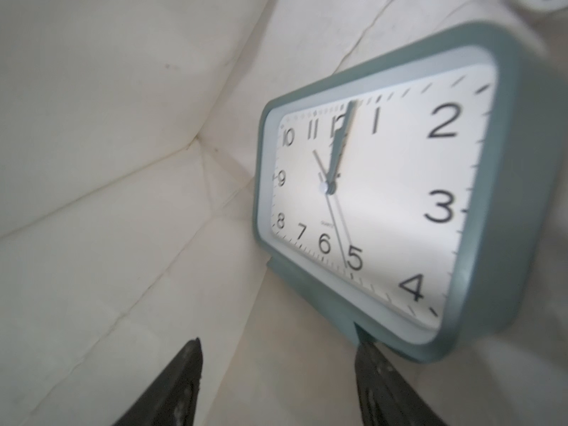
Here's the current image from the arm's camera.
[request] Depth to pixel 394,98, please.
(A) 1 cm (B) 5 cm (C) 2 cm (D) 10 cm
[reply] (D) 10 cm
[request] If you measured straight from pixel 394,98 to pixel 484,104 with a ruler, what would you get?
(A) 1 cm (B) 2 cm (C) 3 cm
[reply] (C) 3 cm
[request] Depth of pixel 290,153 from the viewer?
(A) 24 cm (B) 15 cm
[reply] (B) 15 cm
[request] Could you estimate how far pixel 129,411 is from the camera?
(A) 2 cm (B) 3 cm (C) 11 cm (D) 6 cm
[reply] (D) 6 cm
